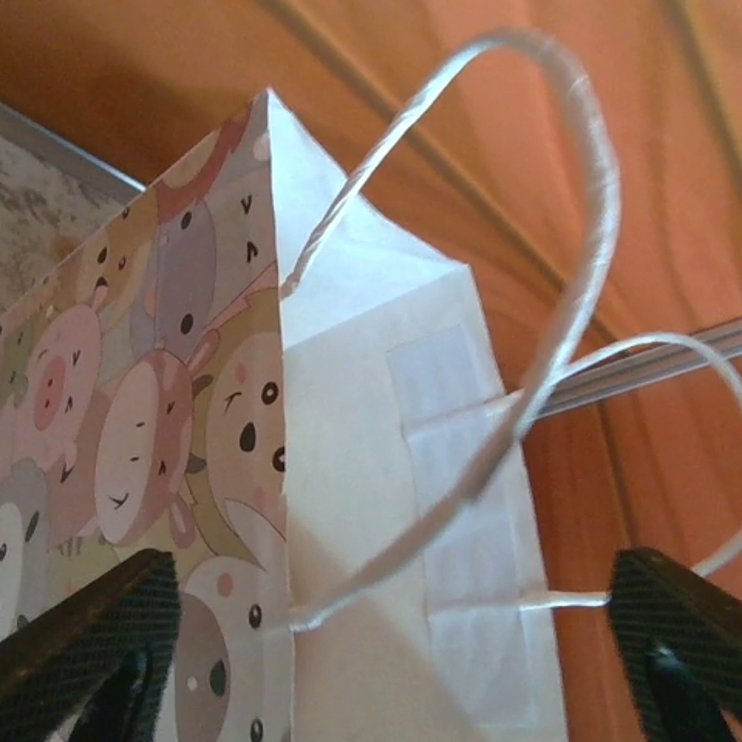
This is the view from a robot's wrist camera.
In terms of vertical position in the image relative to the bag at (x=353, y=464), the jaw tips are further down.
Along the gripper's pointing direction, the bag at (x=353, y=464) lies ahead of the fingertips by 5.9 in.
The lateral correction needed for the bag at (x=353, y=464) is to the left.
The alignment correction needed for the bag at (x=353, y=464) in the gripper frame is 0.7 in left and 3.4 in down.
